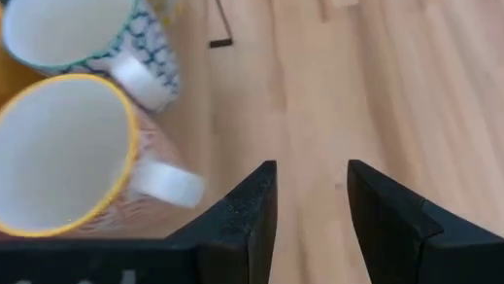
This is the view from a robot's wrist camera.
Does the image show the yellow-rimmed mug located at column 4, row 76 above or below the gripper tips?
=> In the image, the yellow-rimmed mug located at column 4, row 76 is above the gripper tips.
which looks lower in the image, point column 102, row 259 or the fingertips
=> Point column 102, row 259 is lower in the image.
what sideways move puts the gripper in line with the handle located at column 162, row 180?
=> 74 millimetres left to line up with the handle located at column 162, row 180.
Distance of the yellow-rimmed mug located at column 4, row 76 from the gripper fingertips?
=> It measures 215 millimetres.
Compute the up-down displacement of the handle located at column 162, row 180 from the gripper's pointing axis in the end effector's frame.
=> Just 30 millimetres down.
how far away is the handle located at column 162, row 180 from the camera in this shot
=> Depth: 161 millimetres.
